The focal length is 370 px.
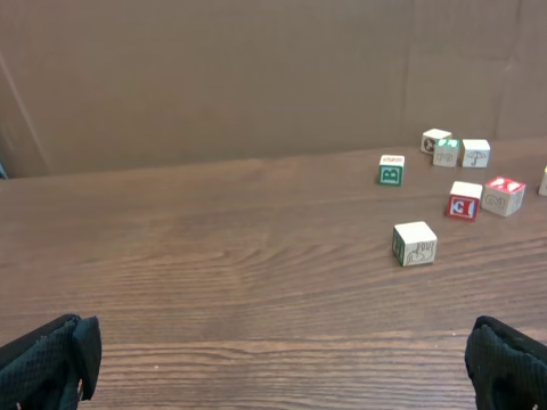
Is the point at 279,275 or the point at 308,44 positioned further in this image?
the point at 308,44

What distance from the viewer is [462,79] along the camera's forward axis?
1.794 feet

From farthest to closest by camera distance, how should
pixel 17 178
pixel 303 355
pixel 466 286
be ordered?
pixel 17 178 → pixel 466 286 → pixel 303 355

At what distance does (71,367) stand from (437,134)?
22.11 inches

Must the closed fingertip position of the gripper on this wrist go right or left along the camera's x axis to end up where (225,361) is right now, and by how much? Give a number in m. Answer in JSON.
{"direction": "left", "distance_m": 0.035}

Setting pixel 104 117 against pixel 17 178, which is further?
pixel 17 178

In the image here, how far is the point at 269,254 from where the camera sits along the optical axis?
39.3cm

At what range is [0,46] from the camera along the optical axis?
58.3cm

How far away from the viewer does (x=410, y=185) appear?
1.612 ft

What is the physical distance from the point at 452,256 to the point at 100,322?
1.106 feet

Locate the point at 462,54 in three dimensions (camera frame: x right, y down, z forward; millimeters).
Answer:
(270, -216, 530)

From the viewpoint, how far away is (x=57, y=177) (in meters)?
0.650

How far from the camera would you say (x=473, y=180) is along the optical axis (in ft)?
1.583

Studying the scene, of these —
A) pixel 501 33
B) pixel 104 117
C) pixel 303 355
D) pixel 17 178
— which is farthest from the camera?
pixel 17 178

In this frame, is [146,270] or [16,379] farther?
[146,270]

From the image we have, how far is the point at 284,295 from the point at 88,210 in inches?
13.55

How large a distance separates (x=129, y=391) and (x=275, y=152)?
444 millimetres

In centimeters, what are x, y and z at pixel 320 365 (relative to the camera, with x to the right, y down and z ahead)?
(3.5, 11.8, 27.3)

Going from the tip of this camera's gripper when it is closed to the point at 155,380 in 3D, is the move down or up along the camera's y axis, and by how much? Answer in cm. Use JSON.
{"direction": "down", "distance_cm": 9.8}

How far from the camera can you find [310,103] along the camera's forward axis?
1.920 ft

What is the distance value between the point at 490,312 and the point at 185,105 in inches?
20.11

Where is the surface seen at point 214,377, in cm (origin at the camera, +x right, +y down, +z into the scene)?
(-4.4, 12.8, 27.2)

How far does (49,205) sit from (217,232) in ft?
0.977

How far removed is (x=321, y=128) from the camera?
23.81 inches

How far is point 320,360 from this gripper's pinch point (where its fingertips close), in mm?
202

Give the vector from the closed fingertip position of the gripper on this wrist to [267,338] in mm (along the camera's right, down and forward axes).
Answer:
(-3, 74, 203)

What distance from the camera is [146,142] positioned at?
0.647 m
